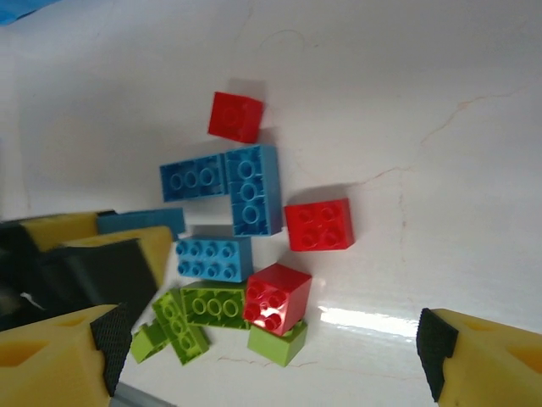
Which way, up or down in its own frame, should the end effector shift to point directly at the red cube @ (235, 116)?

Up.

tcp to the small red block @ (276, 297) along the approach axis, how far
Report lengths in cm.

About 9.3cm.

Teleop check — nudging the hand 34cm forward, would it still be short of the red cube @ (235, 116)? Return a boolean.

False

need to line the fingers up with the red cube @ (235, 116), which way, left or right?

Left.

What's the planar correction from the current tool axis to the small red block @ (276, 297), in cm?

Right by 0.2cm / down by 7.5cm.

